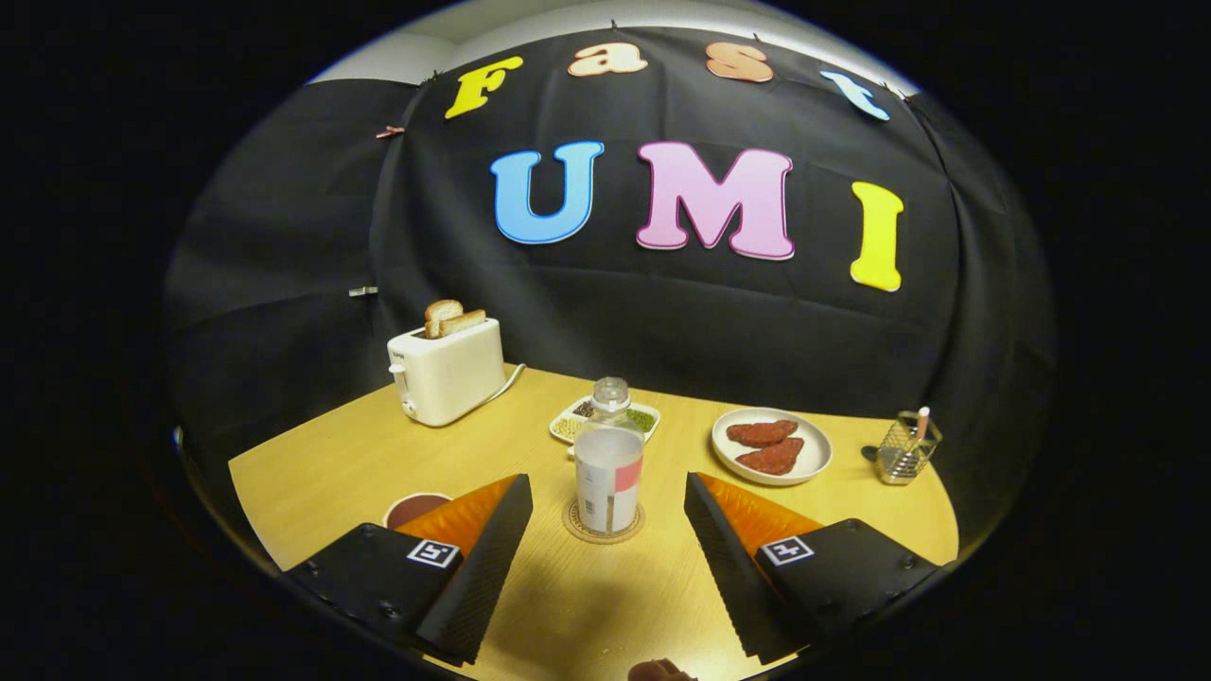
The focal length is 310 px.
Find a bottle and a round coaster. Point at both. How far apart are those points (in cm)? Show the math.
Bottle: pixel (608, 464), depth ≈ 22.5 cm
Round coaster: pixel (605, 537), depth ≈ 25.9 cm
Offset in the image plane ≈ 11.3 cm
Depth offset = 25.9 - 22.5 = 3.4 cm
Total distance = sqrt(offset in the image plane^2 + depth offset^2) = sqrt(11.3^2 + 3.4^2) = 11.8 cm
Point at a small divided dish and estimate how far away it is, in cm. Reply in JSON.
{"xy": [568, 421], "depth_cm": 49.6}
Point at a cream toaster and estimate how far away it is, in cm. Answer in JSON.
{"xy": [447, 374], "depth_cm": 46.0}
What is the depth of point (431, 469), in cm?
35.8
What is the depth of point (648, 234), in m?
0.629
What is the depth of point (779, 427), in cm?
44.7
